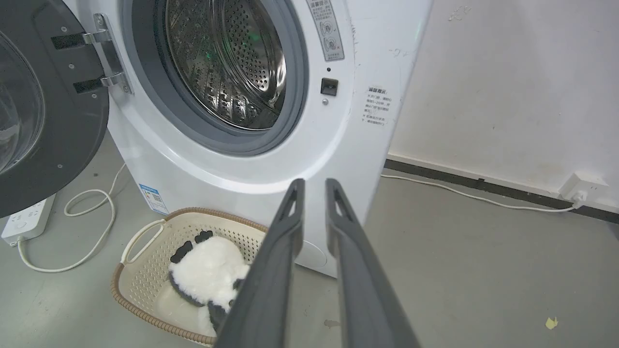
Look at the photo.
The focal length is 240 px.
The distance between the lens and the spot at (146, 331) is 501 mm.
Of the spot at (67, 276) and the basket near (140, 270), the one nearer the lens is the basket near (140, 270).
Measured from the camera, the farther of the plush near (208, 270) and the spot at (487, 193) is the spot at (487, 193).
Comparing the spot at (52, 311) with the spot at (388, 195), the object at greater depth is the spot at (388, 195).
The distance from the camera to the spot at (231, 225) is 566 mm.
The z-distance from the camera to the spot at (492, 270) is 634 mm.
